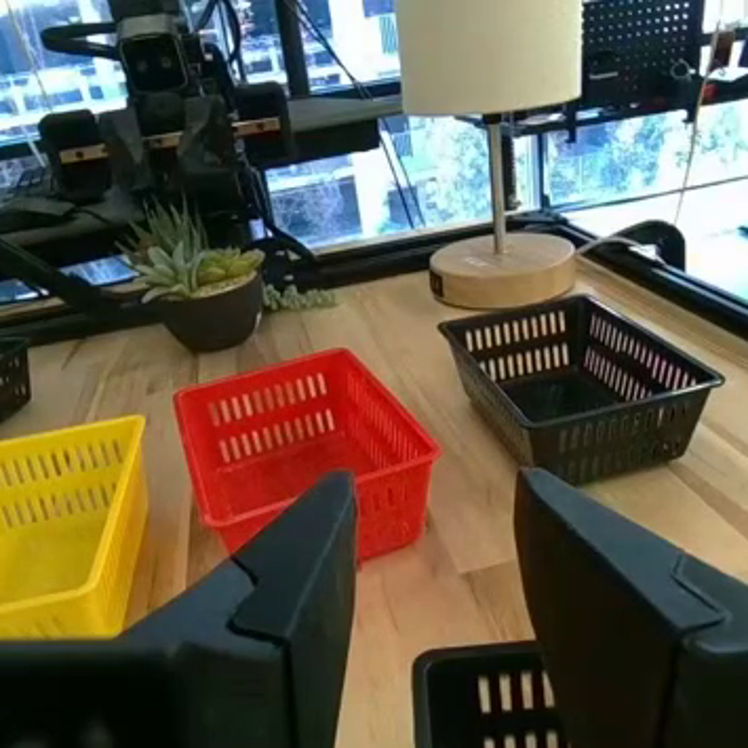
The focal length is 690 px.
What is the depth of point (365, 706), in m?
0.27
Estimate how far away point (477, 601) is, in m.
0.31
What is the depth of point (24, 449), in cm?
38.4
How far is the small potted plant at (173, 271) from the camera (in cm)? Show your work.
Physical size ≈ 14.3 cm
Opposite edges: (126, 245), (257, 318)
Apparent size = sqrt((257 - 126)^2 + (318 - 245)^2) = 150 px
Depth = focal length * physical size / apparent size = 690 * 14.3 / 150 = 65.8 cm
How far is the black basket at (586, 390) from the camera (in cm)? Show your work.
Physical size ≈ 17.3 cm
Opposite edges: (452, 323), (684, 452)
Apparent size = sqrt((684 - 452)^2 + (452 - 323)^2) = 265 px
Depth = focal length * physical size / apparent size = 690 * 17.3 / 265 = 45.0 cm
